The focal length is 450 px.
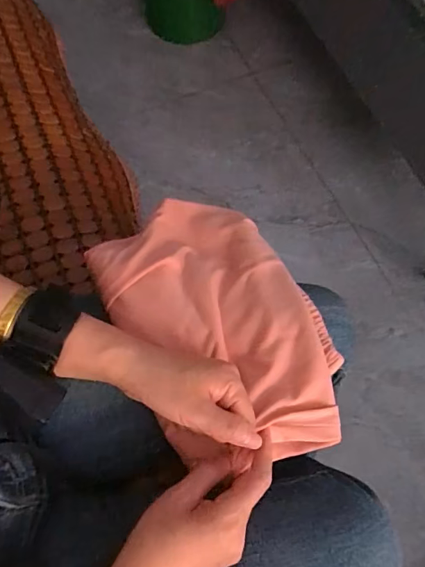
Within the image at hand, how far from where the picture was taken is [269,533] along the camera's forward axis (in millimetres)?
340

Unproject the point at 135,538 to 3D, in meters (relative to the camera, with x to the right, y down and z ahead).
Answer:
(-0.052, 0.172, 0.290)

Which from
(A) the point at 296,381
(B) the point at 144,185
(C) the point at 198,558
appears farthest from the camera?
(B) the point at 144,185

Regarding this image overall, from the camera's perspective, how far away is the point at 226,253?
0.426 metres

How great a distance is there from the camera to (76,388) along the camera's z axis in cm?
36.8

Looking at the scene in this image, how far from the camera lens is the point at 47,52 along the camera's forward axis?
75.0 centimetres

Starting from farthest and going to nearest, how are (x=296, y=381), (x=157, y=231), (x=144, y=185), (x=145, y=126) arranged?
1. (x=145, y=126)
2. (x=144, y=185)
3. (x=157, y=231)
4. (x=296, y=381)

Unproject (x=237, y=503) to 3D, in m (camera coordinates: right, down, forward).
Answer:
(0.018, 0.152, 0.298)

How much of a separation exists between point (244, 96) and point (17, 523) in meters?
1.064

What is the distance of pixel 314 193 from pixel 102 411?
0.781 metres

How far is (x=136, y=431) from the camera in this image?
0.391 metres

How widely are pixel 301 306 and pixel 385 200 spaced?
2.415ft

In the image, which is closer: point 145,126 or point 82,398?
point 82,398

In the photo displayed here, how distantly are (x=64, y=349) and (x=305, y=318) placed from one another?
0.649 feet

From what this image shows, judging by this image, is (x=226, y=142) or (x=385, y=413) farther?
(x=226, y=142)

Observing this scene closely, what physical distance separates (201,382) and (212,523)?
9.5 centimetres

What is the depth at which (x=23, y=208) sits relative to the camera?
1.752ft

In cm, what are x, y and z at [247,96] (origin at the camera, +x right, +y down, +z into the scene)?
(8.8, -45.7, 113.9)

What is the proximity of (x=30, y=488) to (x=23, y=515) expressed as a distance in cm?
2.0

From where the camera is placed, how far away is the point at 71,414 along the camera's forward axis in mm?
366

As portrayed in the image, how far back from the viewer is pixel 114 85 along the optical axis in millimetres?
1224

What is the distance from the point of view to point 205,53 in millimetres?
1198

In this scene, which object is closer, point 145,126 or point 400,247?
point 400,247
